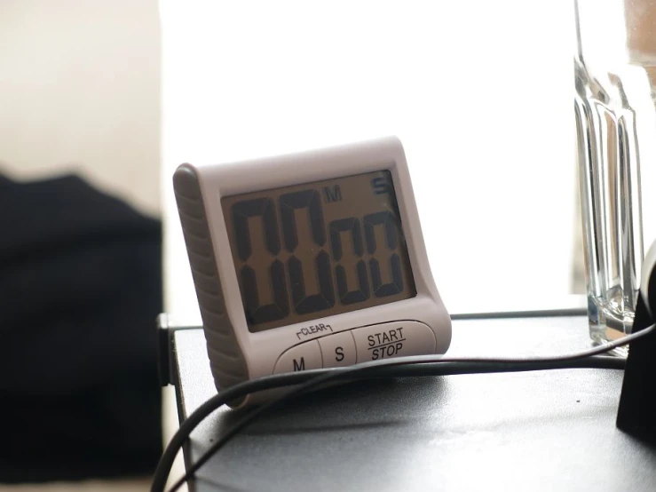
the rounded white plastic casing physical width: 7.7 cm
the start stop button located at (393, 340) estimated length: 2.2 cm
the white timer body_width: 7.5 cm
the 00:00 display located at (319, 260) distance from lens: 35.7 cm
